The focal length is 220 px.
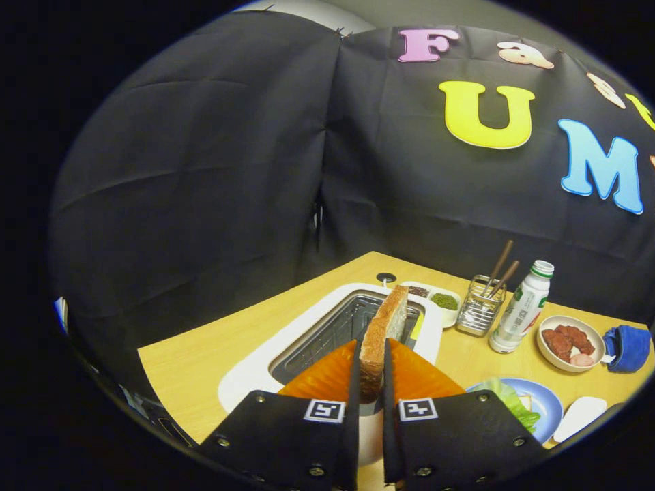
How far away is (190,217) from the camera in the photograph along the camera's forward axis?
2.099 ft

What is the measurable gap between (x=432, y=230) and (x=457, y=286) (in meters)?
0.235

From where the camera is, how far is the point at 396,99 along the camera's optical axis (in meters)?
0.654

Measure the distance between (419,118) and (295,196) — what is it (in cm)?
60.8

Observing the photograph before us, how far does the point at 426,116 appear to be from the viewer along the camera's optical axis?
599mm

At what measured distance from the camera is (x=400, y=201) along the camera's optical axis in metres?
0.742

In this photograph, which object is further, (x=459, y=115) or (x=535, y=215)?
(x=459, y=115)

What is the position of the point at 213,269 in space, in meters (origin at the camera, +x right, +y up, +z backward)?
(-0.425, -0.094, -0.742)

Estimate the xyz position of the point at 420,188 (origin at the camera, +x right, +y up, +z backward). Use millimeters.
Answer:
(302, 223, -677)

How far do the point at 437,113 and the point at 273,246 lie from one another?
85.4 cm

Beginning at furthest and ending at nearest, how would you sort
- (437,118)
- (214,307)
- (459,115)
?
1. (214,307)
2. (437,118)
3. (459,115)

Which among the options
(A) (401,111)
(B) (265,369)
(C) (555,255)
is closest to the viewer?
(B) (265,369)

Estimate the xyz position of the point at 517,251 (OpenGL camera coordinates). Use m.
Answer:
(0.552, -0.014, -0.484)

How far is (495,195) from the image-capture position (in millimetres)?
508

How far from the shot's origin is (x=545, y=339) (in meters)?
0.242

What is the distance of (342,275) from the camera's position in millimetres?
628

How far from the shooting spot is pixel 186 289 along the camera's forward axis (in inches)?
26.48

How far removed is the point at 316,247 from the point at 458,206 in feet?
2.258

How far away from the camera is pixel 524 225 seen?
1.500ft

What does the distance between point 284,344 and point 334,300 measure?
8.0 centimetres

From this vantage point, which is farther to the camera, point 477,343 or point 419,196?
point 419,196

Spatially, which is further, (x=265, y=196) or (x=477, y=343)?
(x=265, y=196)

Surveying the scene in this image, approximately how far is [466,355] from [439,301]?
6.87 inches
